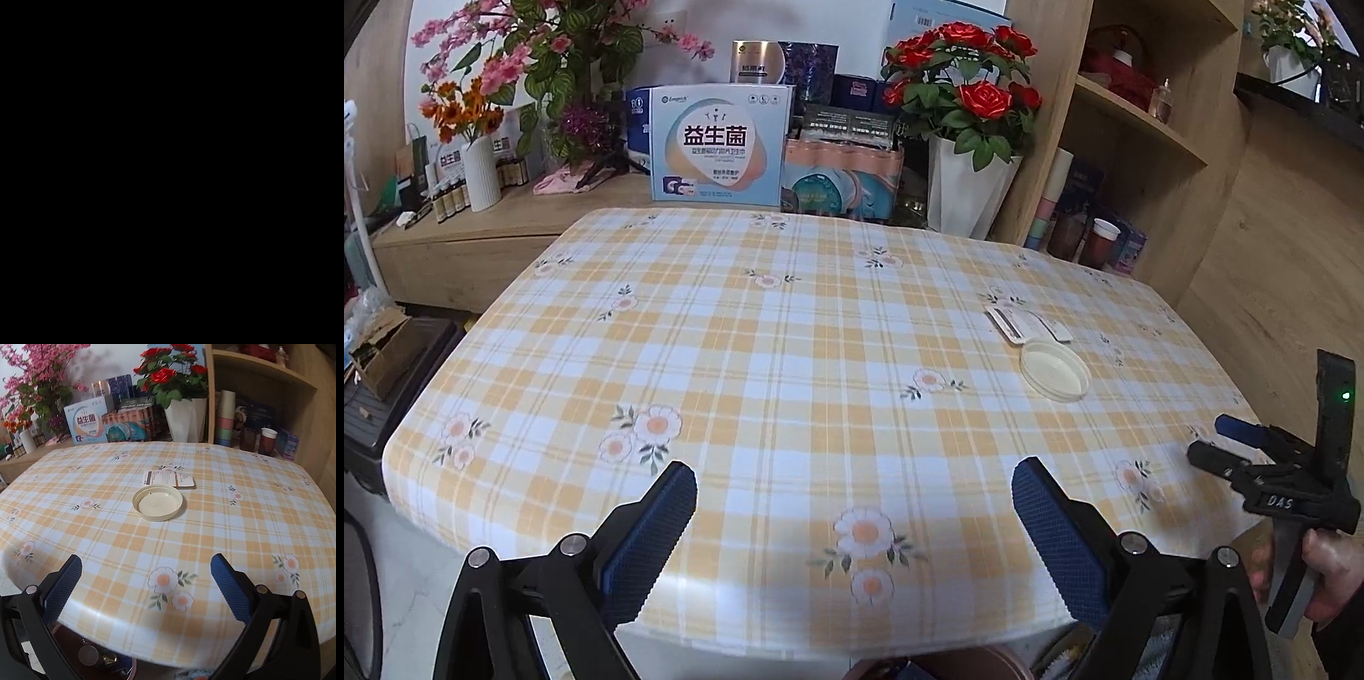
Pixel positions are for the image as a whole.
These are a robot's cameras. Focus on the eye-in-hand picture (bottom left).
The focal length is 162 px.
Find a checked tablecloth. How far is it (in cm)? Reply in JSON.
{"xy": [225, 532], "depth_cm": 24.2}
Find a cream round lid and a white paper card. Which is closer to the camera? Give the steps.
Cream round lid: at (157, 501), depth ≈ 31.3 cm
White paper card: at (168, 478), depth ≈ 34.5 cm
Comparison: 31.3 < 34.5
Closer to the camera: cream round lid
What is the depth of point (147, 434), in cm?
58.8
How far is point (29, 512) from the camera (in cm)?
34.0
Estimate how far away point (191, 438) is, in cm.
55.2
